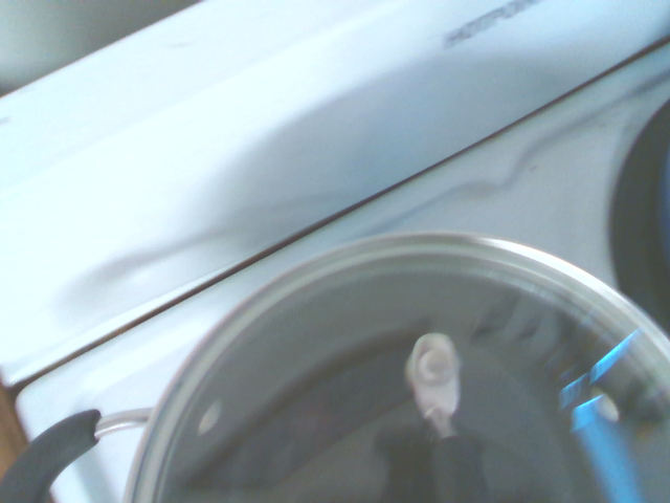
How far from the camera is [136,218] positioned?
0.742 ft

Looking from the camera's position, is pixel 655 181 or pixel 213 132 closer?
pixel 213 132

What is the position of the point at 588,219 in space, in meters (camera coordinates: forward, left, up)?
(0.308, -0.121, 0.013)

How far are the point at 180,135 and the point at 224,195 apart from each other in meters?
0.04

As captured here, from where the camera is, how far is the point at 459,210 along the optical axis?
30.6cm

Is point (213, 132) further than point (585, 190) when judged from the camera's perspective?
No

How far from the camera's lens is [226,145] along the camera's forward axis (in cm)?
21.8

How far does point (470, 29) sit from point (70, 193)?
150 mm

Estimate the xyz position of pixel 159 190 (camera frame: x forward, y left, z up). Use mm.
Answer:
(220, 61, 19)

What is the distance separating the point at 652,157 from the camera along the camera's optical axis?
12.20 inches

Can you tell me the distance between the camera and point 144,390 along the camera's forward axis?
28.0 cm

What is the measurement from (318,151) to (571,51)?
12.5cm

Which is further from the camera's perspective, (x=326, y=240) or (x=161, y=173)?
(x=326, y=240)

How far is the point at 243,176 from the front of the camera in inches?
9.34

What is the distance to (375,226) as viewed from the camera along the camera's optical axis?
0.30 metres

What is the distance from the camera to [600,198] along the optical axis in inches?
12.21

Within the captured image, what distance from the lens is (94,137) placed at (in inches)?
7.57

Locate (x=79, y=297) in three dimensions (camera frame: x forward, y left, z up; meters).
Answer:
(0.248, 0.100, -0.020)

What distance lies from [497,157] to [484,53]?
0.235 ft

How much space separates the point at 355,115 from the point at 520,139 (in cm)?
10.9

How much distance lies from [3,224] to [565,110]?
252 millimetres
